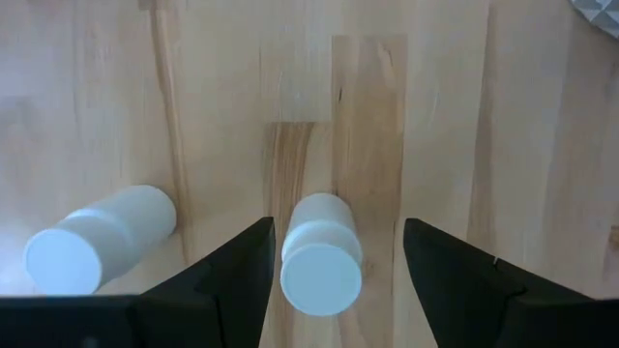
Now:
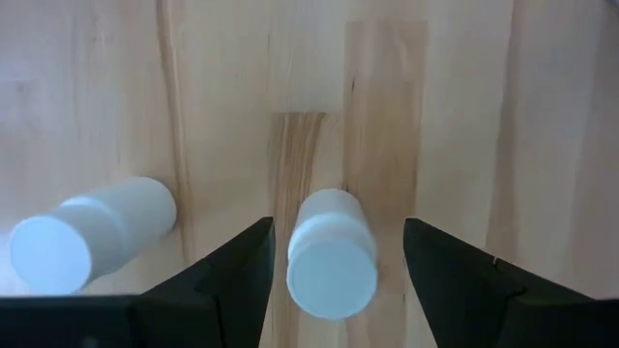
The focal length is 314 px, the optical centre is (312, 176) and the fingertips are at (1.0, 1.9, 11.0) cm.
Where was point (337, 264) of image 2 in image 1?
[325, 267]
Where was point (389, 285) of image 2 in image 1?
[375, 283]
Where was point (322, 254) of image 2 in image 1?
[313, 257]
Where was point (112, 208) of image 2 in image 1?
[118, 217]
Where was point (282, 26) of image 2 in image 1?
[273, 42]
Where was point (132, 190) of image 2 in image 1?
[133, 198]
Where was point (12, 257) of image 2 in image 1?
[27, 265]
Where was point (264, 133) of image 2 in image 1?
[257, 143]
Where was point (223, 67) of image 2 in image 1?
[217, 81]
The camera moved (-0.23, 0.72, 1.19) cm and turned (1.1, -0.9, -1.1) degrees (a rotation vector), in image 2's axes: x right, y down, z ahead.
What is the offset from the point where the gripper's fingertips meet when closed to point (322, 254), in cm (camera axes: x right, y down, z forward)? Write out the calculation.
Match in image 1: (313, 257)
Lens distortion: small
Corrected for the turn = (313, 257) rotated by (-1.1, 0.9, 1.1) degrees = (316, 264)
Shift in y = 264 − 254 = 10 px
Pixels from centre = 264 − 176 = 88 px
Depth = (focal length × move down − pixels from centre × move ahead) ÷ shift = (314 × 0.72 − 88 × 1.19) ÷ 10 = (226.08 − 104.72) ÷ 10 = 121.36 ÷ 10 = 12.1 cm
Right of the camera = (x − centre x) × depth ÷ focal length = (322 − 312) × 12.1 ÷ 314 = 0.4 cm
Down from the camera = (y − centre y) × depth ÷ focal length = (254 − 176) × 12.1 ÷ 314 = 3.0 cm
From the fingertips = (right, down, depth) − fingertips = (0.4, 3.0, 12.1) − (1.0, 1.9, 11.0) = (-0.6, 1.1, 1.1) cm
Would closing now pinch that exact spot? maybe
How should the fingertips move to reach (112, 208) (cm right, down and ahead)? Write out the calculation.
Match in image 1: (118, 217)
Lens distortion: small
Corrected for the turn = (118, 217) rotated by (-1.1, 0.9, 1.1) degrees = (123, 219)
Shift in x = 123 − 112 = 11 px
Pixels from centre = 123 − 312 = -189 px
Depth = (focal length × move right − pixels from centre × move ahead) ÷ shift = (314 × (-0.23) − (-189) × 1.19) ÷ 11 = (-72.22 − (-224.91)) ÷ 11 = 152.69 ÷ 11 = 13.9 cm
Right of the camera = (x − centre x) × depth ÷ focal length = (112 − 312) × 13.9 ÷ 314 = -8.9 cm
Down from the camera = (y − centre y) × depth ÷ focal length = (208 − 176) × 13.9 ÷ 314 = 1.4 cm
From the fingertips = (right, down, depth) − fingertips = (-8.9, 1.4, 13.9) − (1.0, 1.9, 11.0) = (-9.9, -0.5, 2.9) cm
Would closing now pinch that exact spot? no
